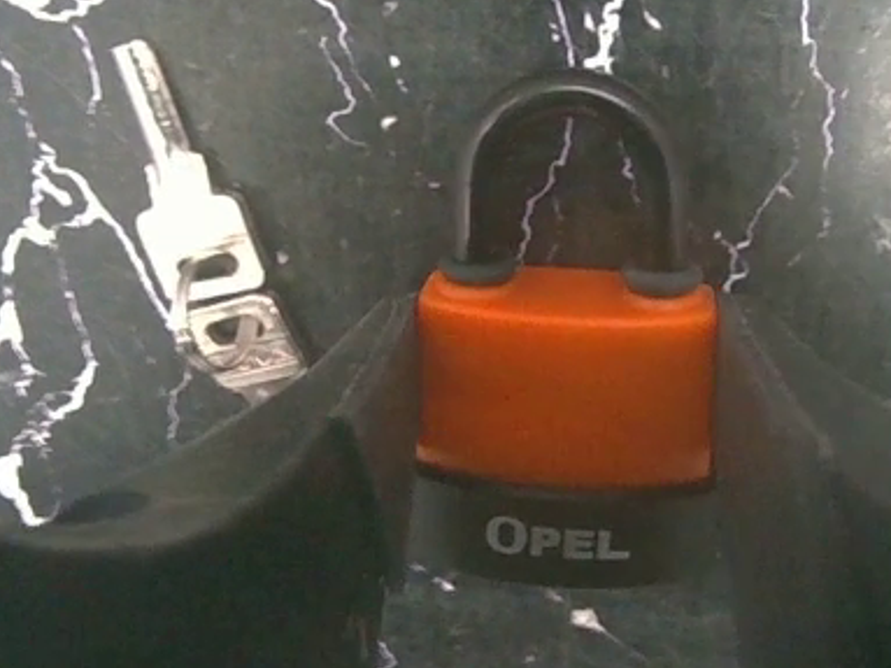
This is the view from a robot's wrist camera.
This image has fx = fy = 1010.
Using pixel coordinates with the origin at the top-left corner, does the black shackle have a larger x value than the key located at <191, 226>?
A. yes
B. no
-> A
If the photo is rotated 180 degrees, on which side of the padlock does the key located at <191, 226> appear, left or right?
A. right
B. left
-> A
